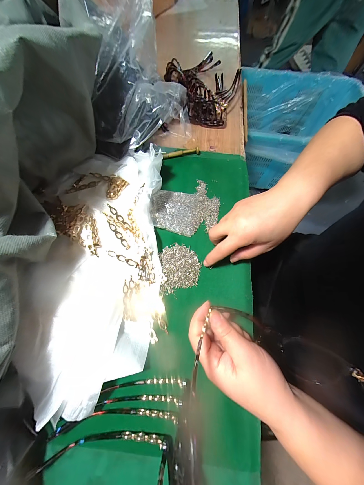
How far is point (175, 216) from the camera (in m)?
0.301
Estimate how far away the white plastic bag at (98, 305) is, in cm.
25.7
